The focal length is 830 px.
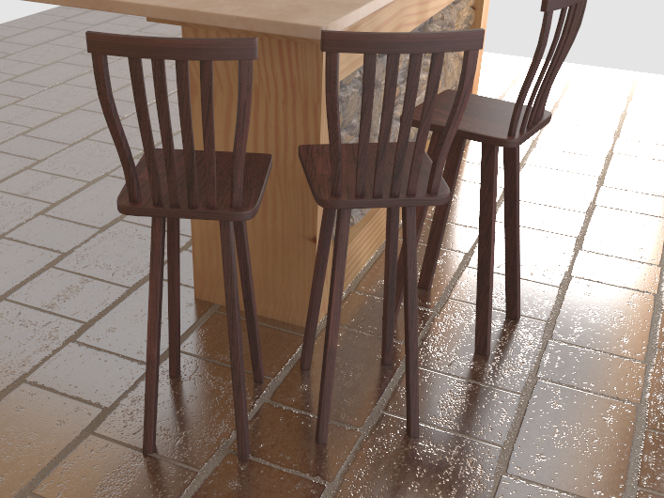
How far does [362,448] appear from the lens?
266 cm

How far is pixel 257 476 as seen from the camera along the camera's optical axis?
2.52 meters

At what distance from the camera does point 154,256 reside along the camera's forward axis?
92.6 inches

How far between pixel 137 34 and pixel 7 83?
1.61 m

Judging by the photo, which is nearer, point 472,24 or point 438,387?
point 438,387

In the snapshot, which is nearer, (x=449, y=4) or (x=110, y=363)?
(x=110, y=363)

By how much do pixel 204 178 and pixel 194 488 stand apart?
924mm

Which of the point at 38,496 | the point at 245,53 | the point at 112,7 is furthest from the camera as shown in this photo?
the point at 112,7

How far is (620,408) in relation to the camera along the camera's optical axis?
9.53 feet

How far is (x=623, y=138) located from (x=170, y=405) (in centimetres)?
363

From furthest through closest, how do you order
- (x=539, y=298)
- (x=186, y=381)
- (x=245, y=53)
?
(x=539, y=298) > (x=186, y=381) > (x=245, y=53)

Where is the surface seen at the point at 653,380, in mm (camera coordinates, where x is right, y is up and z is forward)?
(1160, -475, 3058)

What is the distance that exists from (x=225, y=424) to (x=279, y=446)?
8.2 inches

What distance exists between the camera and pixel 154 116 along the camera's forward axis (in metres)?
5.34

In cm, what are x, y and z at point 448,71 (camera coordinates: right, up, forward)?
(63, 95, 455)

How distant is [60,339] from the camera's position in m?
3.11

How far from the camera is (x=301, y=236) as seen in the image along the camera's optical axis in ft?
10.1

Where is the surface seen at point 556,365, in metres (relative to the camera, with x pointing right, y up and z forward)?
(0.83, -0.43, 3.11)

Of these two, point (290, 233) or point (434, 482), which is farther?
point (290, 233)

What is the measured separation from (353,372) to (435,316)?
0.52m

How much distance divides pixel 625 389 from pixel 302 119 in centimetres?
149

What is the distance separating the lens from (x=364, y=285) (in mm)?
3568

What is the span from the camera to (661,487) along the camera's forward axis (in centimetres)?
257
